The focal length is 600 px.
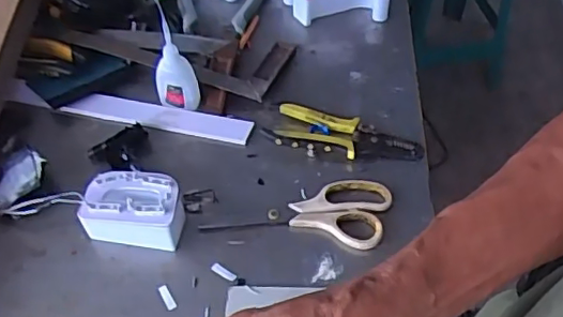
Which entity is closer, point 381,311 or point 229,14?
point 381,311

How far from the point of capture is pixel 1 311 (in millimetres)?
548

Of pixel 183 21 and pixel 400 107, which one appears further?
pixel 183 21

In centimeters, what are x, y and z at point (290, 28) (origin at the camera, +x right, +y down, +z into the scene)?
(1.4, -17.1, 80.2)

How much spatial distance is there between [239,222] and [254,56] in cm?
24.0

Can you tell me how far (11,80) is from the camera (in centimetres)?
71.9

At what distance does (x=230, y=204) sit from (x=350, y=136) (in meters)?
0.15

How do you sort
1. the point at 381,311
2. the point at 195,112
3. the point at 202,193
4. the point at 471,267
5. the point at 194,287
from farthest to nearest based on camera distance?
the point at 195,112
the point at 202,193
the point at 194,287
the point at 471,267
the point at 381,311

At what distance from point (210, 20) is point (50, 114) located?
0.23 m

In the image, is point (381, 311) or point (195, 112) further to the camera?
point (195, 112)

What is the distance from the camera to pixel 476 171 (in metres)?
1.60

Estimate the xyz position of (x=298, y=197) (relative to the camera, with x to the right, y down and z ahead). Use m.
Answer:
(0.018, 0.040, 0.616)

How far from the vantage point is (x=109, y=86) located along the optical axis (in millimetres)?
707

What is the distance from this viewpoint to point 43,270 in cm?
57.2

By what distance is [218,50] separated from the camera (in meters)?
0.73

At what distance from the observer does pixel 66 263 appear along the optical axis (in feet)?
1.89

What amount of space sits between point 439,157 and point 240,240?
1.14 metres

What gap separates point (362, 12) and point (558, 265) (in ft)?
1.71

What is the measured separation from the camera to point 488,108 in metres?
1.67

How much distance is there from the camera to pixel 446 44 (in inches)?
67.07

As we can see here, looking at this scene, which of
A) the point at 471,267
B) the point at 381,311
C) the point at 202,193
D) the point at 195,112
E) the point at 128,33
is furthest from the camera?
the point at 128,33

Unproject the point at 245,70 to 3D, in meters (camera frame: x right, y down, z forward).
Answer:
(-0.041, -0.105, 0.731)

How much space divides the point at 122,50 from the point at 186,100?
118 millimetres
